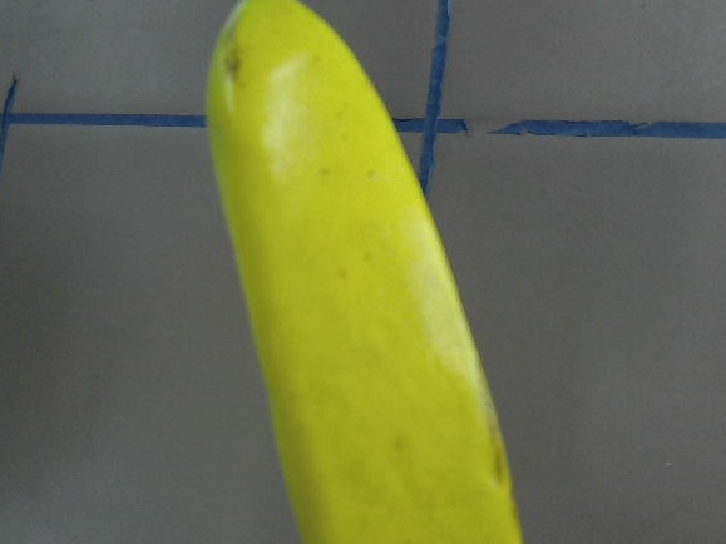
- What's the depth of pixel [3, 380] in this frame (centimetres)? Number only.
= 49.6
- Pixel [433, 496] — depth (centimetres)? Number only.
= 11.9
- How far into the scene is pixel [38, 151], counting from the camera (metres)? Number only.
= 0.515
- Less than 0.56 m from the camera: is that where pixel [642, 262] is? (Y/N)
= Y.
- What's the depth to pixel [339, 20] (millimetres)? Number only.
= 436
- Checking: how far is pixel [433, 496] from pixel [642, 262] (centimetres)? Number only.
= 28.3
